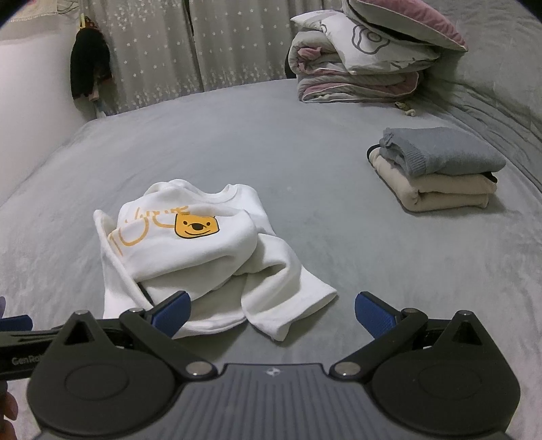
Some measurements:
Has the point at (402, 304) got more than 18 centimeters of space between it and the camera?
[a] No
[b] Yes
b
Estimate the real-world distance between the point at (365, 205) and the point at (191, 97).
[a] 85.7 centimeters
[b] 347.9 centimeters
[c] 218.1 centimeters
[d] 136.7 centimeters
d
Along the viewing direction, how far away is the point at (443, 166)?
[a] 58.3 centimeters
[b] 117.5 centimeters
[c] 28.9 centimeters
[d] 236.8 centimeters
c
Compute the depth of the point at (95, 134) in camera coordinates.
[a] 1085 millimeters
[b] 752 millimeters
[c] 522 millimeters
a
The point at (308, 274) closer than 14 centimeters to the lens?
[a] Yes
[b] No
b
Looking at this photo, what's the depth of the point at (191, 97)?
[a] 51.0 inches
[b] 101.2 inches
a
